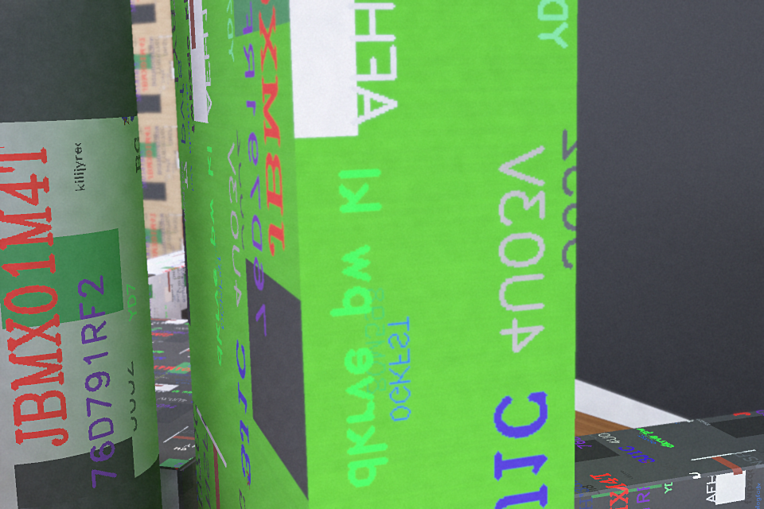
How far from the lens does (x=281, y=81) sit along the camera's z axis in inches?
7.68

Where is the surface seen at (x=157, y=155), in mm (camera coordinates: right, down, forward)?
(-761, -335, 3491)

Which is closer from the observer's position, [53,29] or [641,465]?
[53,29]

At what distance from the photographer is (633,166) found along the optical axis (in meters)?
0.859

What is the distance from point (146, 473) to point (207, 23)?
143 mm

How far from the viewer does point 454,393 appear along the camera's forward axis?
20.6 cm

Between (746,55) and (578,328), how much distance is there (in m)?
0.302

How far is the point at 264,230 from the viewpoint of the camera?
22.0 cm

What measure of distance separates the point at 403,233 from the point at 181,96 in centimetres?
15.6

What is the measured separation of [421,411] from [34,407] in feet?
0.456

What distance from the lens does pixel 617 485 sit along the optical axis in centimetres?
30.3

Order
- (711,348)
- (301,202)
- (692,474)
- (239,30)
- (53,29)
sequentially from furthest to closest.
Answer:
(711,348)
(692,474)
(53,29)
(239,30)
(301,202)

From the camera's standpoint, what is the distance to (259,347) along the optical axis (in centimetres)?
23.5

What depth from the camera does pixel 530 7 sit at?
0.653 feet

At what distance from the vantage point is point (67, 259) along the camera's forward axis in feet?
0.958

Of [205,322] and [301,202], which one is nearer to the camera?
[301,202]

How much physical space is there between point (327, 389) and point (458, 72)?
0.065m

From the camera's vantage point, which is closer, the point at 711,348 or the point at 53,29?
the point at 53,29

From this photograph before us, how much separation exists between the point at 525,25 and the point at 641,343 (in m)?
0.710

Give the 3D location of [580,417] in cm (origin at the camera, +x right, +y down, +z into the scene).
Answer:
(9.4, 7.7, 48.9)

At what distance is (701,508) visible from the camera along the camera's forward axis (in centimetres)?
31.2

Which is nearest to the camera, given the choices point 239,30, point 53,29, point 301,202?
point 301,202

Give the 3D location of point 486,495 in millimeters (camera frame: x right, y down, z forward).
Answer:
(21, 49, 212)
